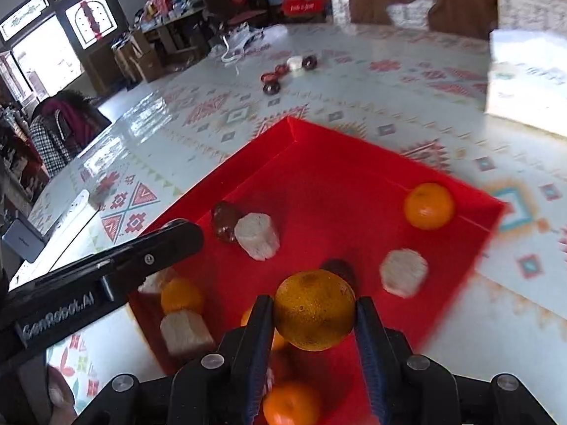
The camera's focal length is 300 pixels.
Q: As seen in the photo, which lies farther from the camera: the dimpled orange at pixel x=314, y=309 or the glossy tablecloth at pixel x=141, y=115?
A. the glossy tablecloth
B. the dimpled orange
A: A
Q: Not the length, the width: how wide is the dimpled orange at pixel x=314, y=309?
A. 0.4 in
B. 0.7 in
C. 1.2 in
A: C
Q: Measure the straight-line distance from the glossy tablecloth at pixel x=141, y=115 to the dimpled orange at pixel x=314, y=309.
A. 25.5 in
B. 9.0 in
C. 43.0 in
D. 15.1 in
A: A
